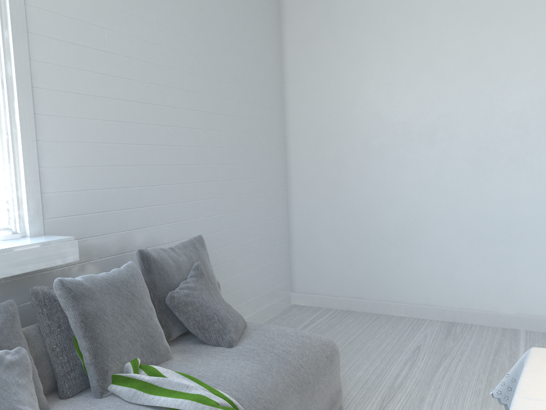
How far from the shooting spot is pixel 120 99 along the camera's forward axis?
3189 millimetres

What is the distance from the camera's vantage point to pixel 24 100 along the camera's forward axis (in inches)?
101

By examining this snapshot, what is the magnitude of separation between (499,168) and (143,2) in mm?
3300

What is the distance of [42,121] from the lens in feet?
8.80

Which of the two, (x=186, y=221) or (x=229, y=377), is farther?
(x=186, y=221)

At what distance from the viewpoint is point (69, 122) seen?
2841mm

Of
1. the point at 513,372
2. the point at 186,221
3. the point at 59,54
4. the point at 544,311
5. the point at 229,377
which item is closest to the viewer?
the point at 513,372

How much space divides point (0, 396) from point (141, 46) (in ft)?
8.09

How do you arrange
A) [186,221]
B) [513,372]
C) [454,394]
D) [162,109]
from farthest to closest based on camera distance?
[186,221] > [162,109] > [454,394] > [513,372]

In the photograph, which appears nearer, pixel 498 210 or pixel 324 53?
pixel 498 210

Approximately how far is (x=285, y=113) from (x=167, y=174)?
2.07 metres

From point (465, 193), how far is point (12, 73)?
3767mm

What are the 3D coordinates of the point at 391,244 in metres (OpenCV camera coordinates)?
(1.21, 0.32, 4.83)

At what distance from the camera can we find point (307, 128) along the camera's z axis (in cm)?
514

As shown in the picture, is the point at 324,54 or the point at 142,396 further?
the point at 324,54

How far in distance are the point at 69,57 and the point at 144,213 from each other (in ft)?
3.69

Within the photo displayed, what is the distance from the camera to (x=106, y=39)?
10.1ft

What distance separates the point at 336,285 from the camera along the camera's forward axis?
16.9ft

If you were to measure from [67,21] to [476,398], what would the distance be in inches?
137

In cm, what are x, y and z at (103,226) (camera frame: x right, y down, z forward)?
(-110, 8, 307)

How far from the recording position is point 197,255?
320 cm

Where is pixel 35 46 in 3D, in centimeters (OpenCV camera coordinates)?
(-133, -93, 264)

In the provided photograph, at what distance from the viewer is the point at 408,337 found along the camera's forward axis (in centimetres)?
422
